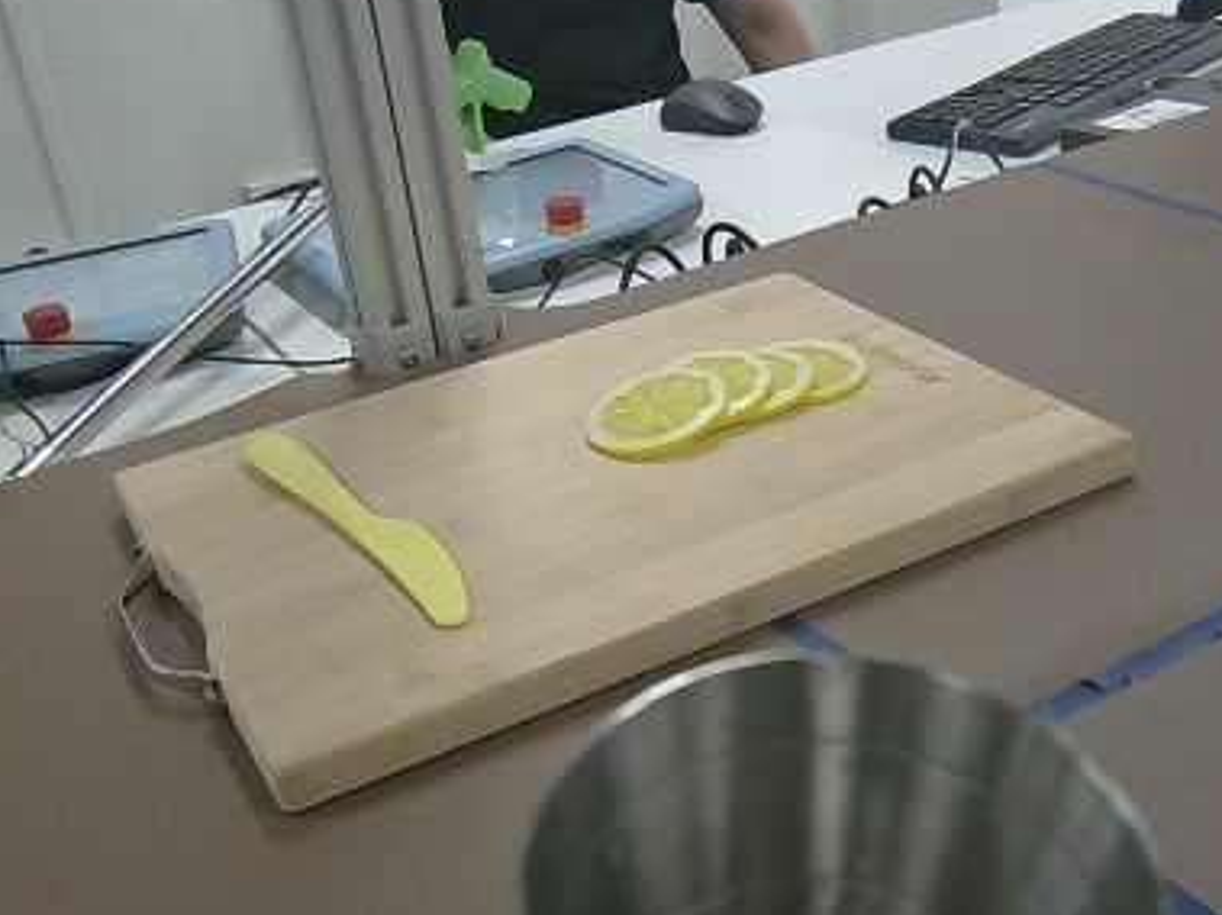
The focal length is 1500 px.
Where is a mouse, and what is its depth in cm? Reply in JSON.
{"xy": [704, 111], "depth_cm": 140.1}
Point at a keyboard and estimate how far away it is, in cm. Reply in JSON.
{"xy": [1078, 75], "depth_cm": 138.7}
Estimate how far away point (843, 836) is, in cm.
20.8
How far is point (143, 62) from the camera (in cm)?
240.1
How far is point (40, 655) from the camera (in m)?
0.527
